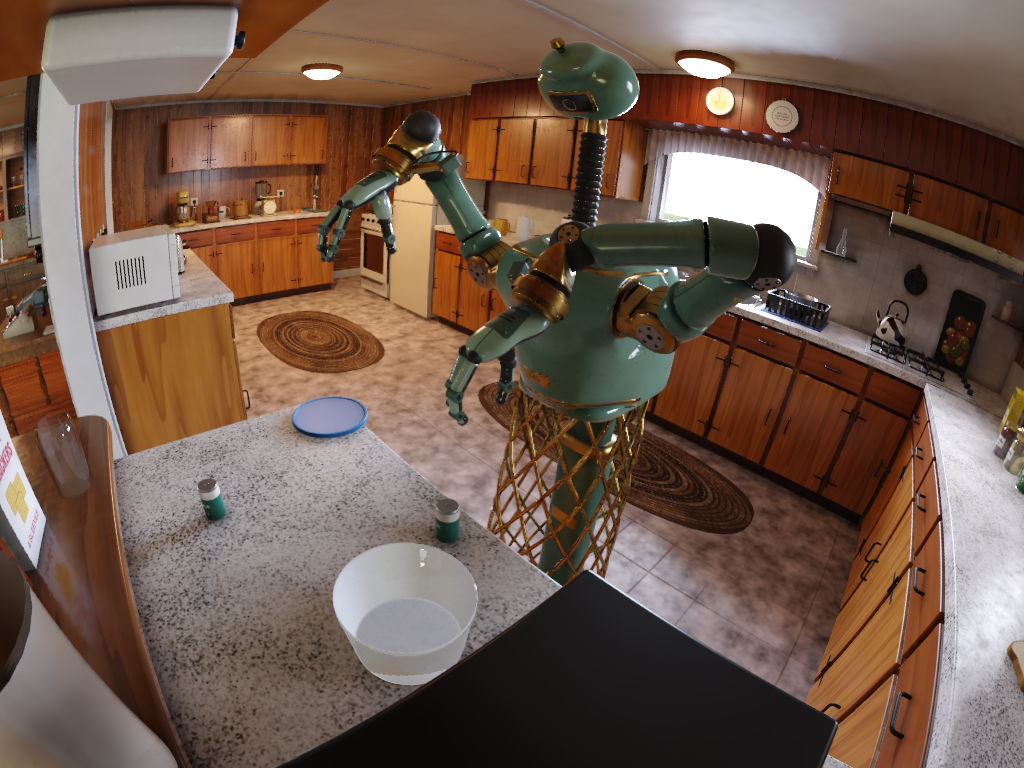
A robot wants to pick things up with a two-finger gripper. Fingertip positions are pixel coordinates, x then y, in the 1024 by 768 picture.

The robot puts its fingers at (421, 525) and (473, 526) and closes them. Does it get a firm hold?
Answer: Yes

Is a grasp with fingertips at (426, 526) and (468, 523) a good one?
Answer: Yes

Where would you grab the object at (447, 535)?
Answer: [[428, 521], [466, 522]]

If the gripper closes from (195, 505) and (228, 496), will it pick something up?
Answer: Yes

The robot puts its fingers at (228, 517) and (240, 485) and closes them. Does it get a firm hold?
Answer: No

